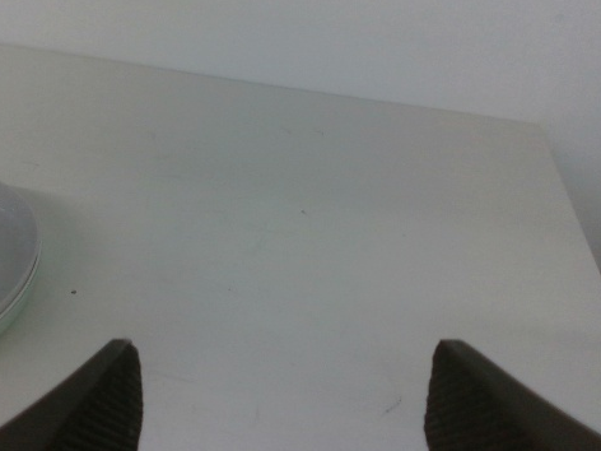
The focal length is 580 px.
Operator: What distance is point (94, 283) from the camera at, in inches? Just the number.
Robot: 14.9
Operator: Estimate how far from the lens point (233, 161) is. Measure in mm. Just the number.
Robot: 512
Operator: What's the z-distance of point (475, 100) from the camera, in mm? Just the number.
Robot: 631
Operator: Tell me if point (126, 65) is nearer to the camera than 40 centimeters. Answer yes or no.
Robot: no
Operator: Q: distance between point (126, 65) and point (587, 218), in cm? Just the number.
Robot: 56.0
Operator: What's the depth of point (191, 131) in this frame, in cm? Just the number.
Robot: 53.9
